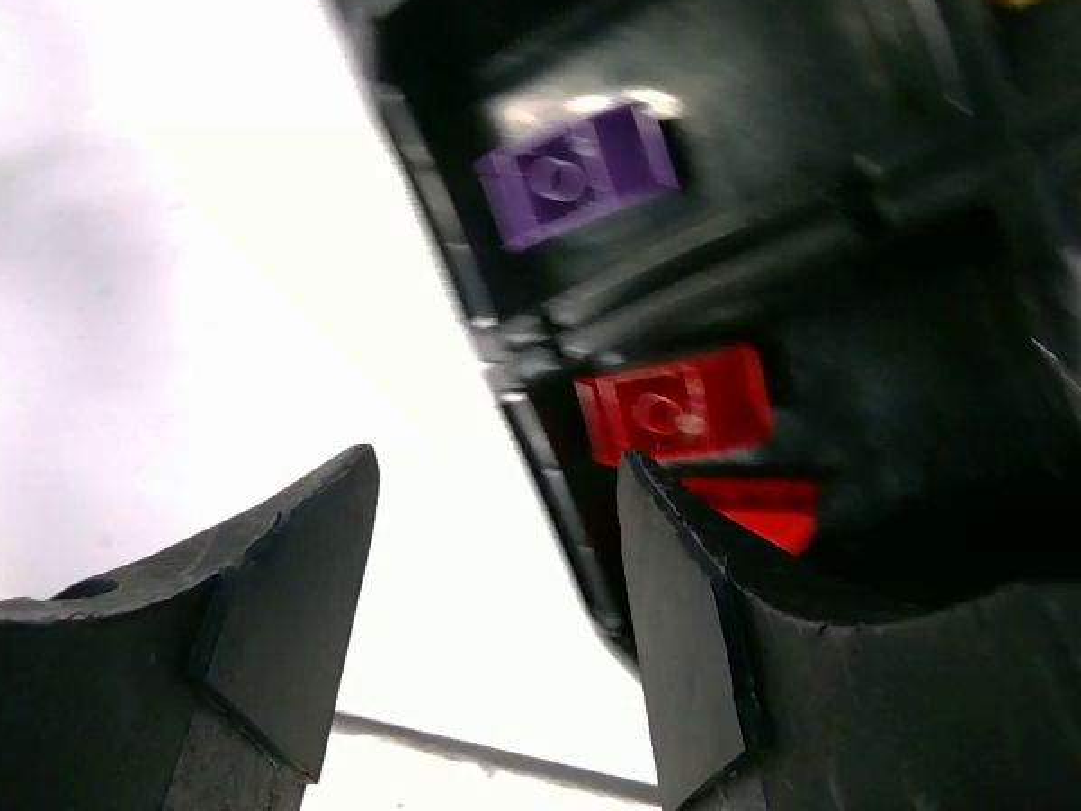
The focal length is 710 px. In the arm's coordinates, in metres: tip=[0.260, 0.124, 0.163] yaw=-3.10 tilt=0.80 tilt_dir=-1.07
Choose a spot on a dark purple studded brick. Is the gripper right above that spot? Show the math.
Dark purple studded brick: at (560, 180)
Where the gripper would land: (633, 383)
Offset right in the picture ≈ -0.026 m
Offset up in the picture ≈ 0.067 m
Picture right, in the arm's axes = (cos(yaw), sin(yaw)) = (cos(-3.10), sin(-3.10)) = (-0.999, -0.042)
Picture up, in the arm's axes = (-sin(yaw), cos(yaw)) = (0.042, -0.999)
Move = offset right * picture right + offset up * picture up = -0.026 * (-0.999, -0.042) + 0.067 * (0.042, -0.999) = (0.029, -0.066) m
Target = tip + move = (0.260, 0.124) + (0.029, -0.066) = (0.289, 0.058) m
Length of the move = sqrt(0.029^2 + (-0.066)^2) = 0.072 m
Lined up (within 0.02 m)? 0.072 >= 0.02, so no
